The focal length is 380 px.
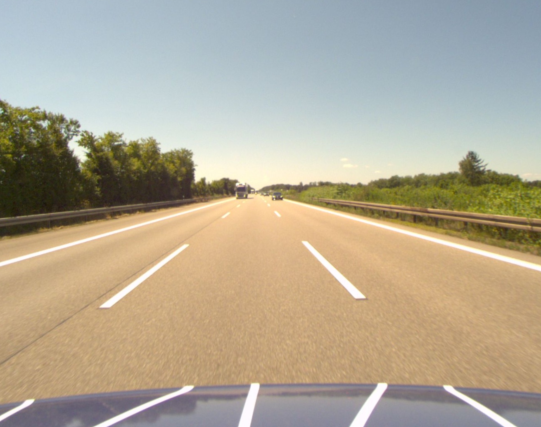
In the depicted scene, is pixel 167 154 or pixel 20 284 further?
pixel 167 154

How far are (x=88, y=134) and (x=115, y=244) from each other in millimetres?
21581

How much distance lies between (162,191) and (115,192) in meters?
16.5

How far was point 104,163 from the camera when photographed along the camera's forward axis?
30.3 metres

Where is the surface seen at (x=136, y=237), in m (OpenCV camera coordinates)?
(-5.22, 0.92, 14.30)

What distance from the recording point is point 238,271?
788 cm

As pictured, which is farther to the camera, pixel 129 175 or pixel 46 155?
pixel 129 175

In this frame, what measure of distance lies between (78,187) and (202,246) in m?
19.5

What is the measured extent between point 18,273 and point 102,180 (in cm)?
2371

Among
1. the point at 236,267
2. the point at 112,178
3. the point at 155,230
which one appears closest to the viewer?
the point at 236,267

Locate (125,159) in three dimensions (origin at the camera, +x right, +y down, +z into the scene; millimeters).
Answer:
(-13956, -5219, 35082)

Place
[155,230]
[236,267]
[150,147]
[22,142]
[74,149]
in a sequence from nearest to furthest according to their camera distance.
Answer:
[236,267] → [155,230] → [22,142] → [74,149] → [150,147]

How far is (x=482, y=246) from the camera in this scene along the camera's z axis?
34.1 ft

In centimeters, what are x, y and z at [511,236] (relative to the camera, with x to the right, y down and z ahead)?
(633, 58, 1027)

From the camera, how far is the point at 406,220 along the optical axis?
17.8 metres

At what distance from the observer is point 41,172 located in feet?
71.3

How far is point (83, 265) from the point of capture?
29.4ft

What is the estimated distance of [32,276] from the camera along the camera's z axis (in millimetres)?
7724

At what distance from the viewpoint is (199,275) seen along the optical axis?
7.58 m

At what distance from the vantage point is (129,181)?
36.9 m

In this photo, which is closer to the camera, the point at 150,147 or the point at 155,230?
the point at 155,230

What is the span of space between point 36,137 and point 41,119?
1.13m

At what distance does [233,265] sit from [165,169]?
43375 millimetres
